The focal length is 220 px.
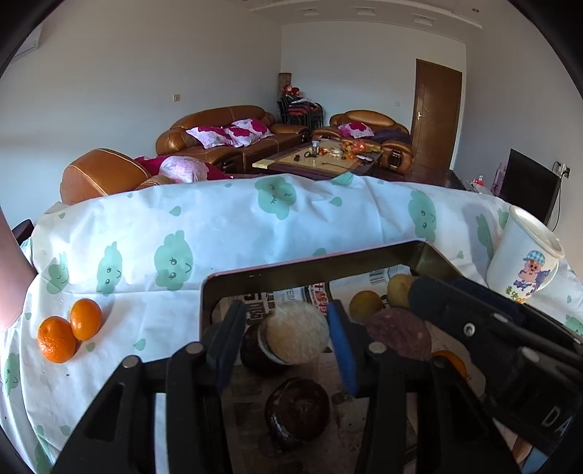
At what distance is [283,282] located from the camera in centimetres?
17.4

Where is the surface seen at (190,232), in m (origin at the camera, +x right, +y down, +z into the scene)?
(-0.096, -0.017, 0.212)

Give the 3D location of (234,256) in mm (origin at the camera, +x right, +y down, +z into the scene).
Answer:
(-49, 7, 215)

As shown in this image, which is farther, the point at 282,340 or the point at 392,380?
the point at 282,340

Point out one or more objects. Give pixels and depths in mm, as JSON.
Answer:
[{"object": "metal tray", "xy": [317, 260], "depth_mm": 168}, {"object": "dark round fruit", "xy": [296, 408], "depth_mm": 95}, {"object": "dark shell", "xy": [294, 337], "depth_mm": 98}]

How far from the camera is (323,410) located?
0.325 feet

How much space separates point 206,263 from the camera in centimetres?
21.2

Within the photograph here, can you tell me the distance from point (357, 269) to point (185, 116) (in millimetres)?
2946

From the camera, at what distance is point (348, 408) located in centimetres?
11.3

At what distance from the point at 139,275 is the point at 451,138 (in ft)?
15.305

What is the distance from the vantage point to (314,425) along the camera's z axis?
9.1cm

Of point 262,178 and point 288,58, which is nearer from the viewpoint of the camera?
point 262,178

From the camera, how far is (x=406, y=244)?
0.183m

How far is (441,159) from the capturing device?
3181 millimetres

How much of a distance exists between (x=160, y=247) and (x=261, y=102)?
4.070m

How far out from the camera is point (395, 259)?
0.643 feet

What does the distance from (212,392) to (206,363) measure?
1.2cm

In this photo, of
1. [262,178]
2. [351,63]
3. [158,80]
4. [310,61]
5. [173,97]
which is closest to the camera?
[262,178]
